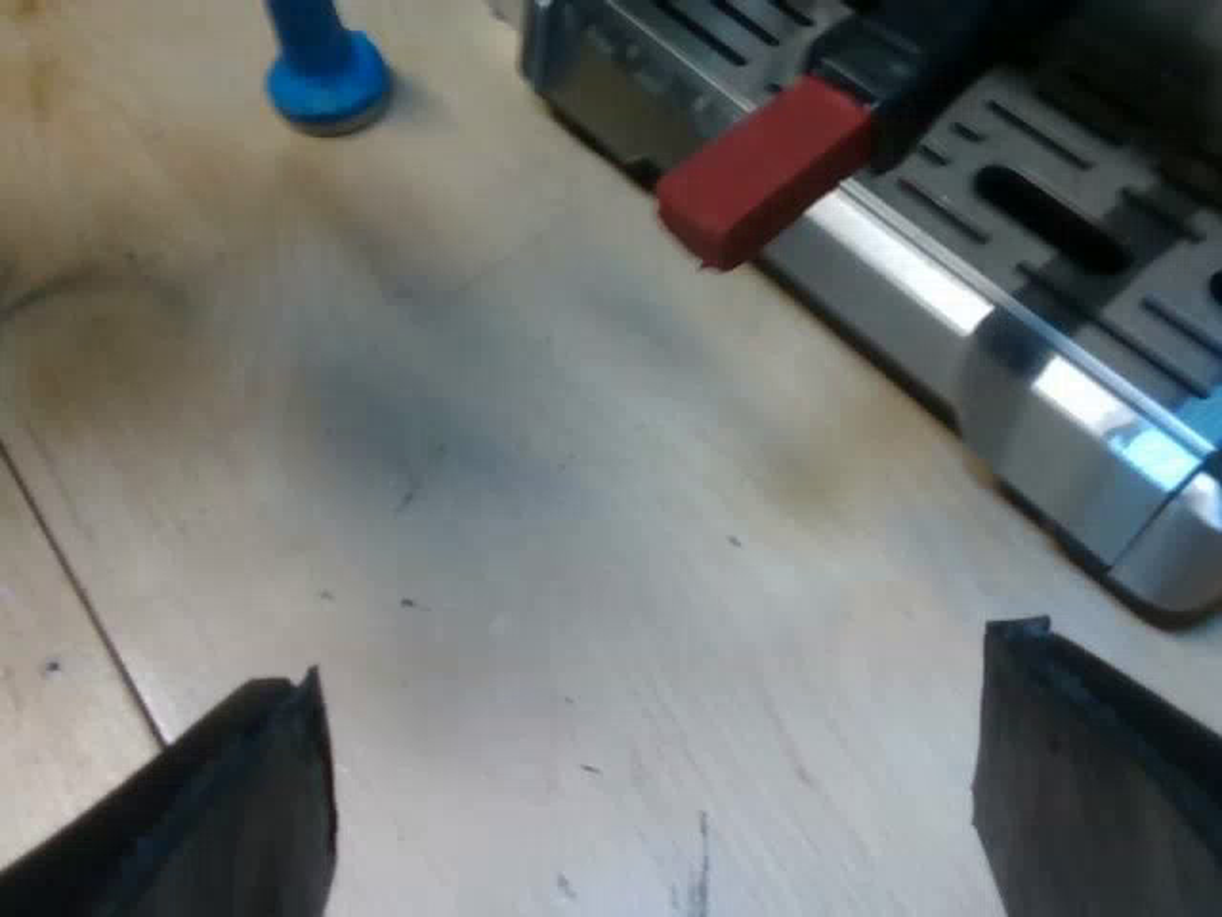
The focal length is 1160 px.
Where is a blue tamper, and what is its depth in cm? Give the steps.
Pixel: (321, 69)
Edge pixels: (268, 68), (390, 68)
Apparent span = 390 − 268 = 122 px
Actual span ≈ 4.9 cm
Depth = focal length × actual span ÷ apparent span = 1160 × 4.9 ÷ 122 = 46.6 cm
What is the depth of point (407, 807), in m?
0.333
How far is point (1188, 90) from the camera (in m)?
0.384
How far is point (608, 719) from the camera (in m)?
0.344
